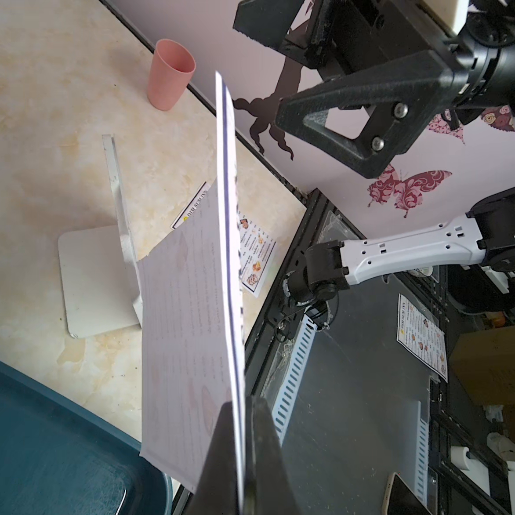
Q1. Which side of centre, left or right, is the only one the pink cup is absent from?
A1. right

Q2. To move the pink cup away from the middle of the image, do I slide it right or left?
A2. left

